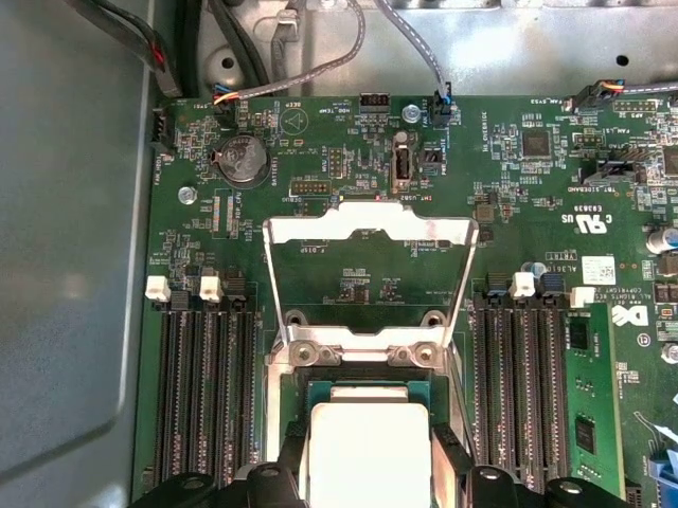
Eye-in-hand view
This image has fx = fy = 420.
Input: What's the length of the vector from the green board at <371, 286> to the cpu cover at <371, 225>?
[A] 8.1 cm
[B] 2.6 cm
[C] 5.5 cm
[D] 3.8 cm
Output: C
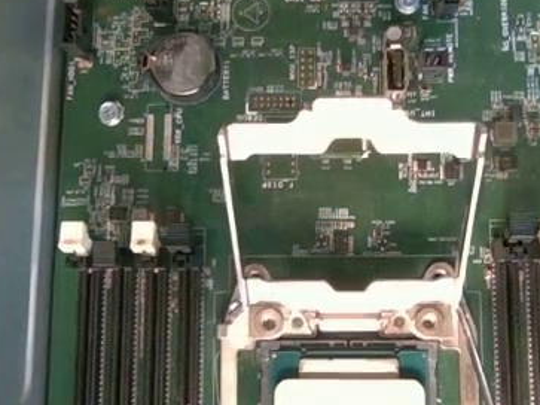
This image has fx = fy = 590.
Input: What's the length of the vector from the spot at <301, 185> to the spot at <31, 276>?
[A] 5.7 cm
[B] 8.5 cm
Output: B
